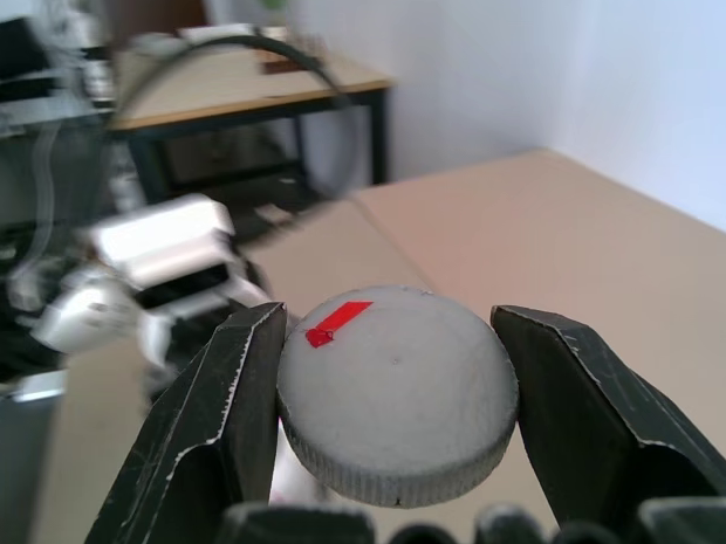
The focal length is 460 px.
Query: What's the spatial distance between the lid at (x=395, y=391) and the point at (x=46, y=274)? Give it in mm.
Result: Around 284 millimetres, point to point.
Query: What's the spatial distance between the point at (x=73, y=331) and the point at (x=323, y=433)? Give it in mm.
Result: Around 260 millimetres, point to point.
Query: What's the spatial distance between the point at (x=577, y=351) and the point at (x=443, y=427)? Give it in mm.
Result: Around 25 millimetres, point to point.
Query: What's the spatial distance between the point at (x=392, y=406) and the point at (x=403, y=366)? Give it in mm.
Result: Around 9 millimetres, point to point.
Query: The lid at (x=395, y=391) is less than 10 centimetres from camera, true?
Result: yes
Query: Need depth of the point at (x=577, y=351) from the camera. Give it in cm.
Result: Approximately 7.3 centimetres.
